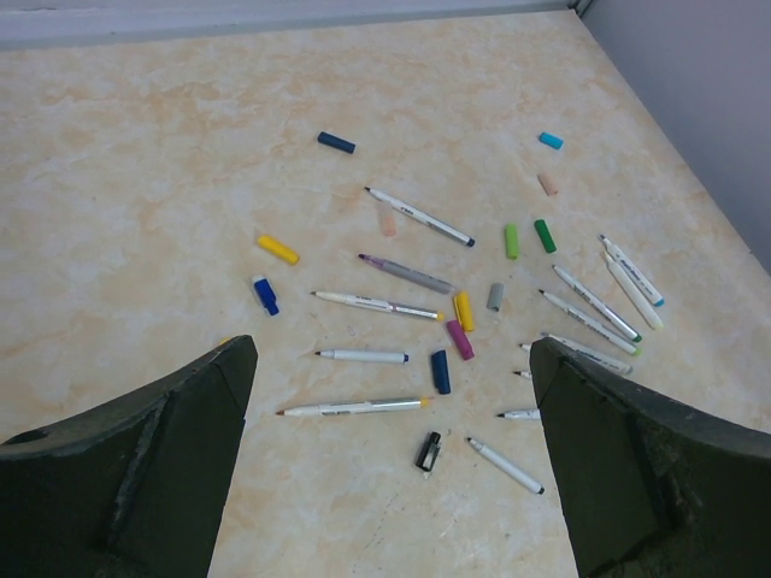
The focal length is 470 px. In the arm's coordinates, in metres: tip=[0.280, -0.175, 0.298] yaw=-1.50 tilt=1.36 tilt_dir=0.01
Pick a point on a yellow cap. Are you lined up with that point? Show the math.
Yellow cap: at (269, 243)
Where the gripper would land if it went straight down: (310, 464)
Gap right in the picture ≈ -0.057 m
Gap up in the picture ≈ 0.197 m
Picture right, in the arm's axes = (cos(yaw), sin(yaw)) = (cos(-1.50), sin(-1.50)) = (0.071, -0.997)
Picture up, in the arm's axes = (-sin(yaw), cos(yaw)) = (0.997, 0.071)
Move = gap right · picture right + gap up · picture up = -0.057 · (0.071, -0.997) + 0.197 · (0.997, 0.071) = (0.192, 0.071) m
New position = tip + move = (0.280, -0.175) + (0.192, 0.071) = (0.472, -0.104) m
Length of the move = √(0.192² + 0.071²) = 0.205 m
Lined up (within 0.02 m)? 0.205 ≥ 0.02, so no
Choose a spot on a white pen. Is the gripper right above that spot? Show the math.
White pen: at (483, 450)
Where the gripper would land if it went straight down: (310, 464)
Gap right in the picture ≈ 0.158 m
Gap up in the picture ≈ 0.018 m
Picture right, in the arm's axes = (cos(yaw), sin(yaw)) = (cos(-1.50), sin(-1.50)) = (0.071, -0.997)
Picture up, in the arm's axes = (-sin(yaw), cos(yaw)) = (0.997, 0.071)
Move = gap right · picture right + gap up · picture up = 0.158 · (0.071, -0.997) + 0.018 · (0.997, 0.071) = (0.029, -0.156) m
New position = tip + move = (0.280, -0.175) + (0.029, -0.156) = (0.309, -0.331) m
Length of the move = √(0.029² + (-0.156)²) = 0.159 m
Lined up (within 0.02 m)? 0.159 ≥ 0.02, so no
